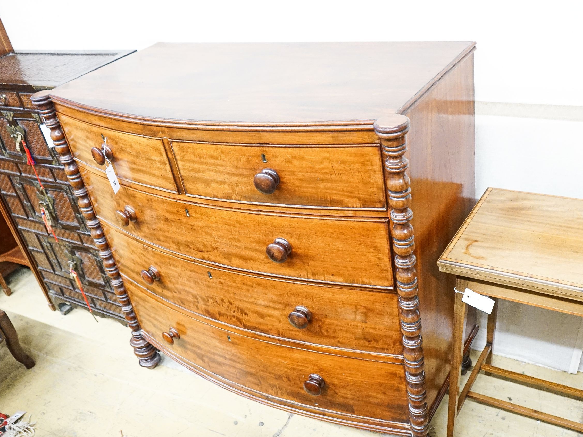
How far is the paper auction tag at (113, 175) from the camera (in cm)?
177.9
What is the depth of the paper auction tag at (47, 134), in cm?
212.9
